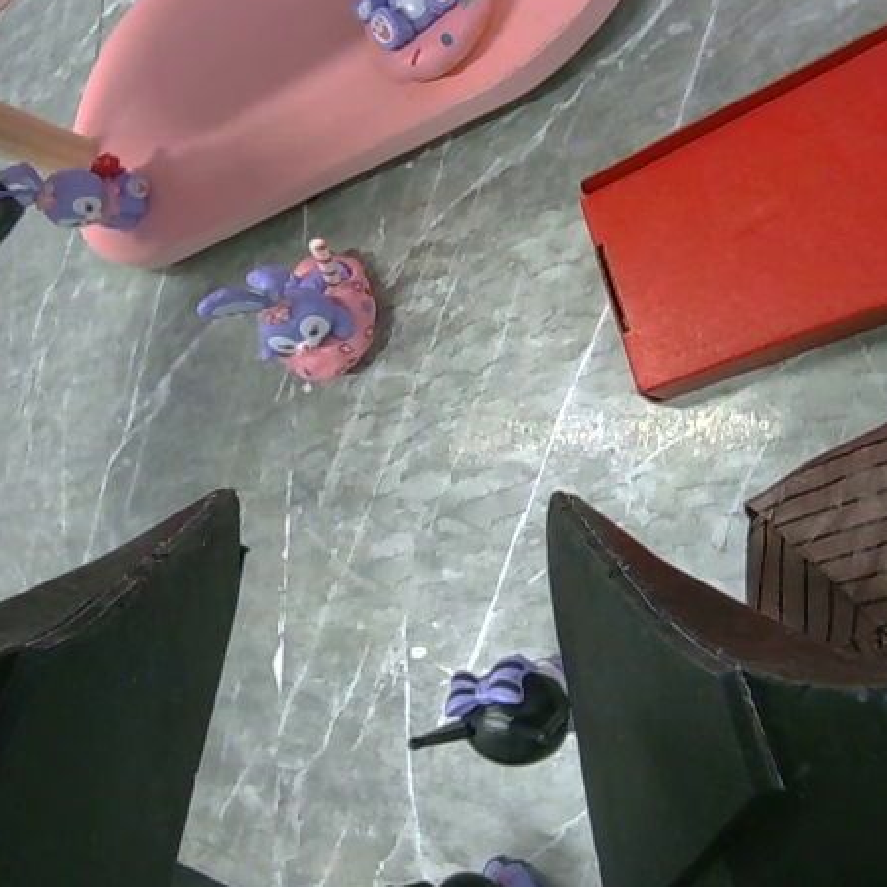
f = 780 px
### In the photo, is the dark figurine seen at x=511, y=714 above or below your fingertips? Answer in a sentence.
The dark figurine seen at x=511, y=714 appears below the fingertips in the photo.

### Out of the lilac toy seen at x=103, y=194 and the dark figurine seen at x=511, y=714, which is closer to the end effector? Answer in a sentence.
The dark figurine is the closer one.

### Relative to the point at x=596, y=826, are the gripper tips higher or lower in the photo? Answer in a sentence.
The gripper tips are higher in the photo.

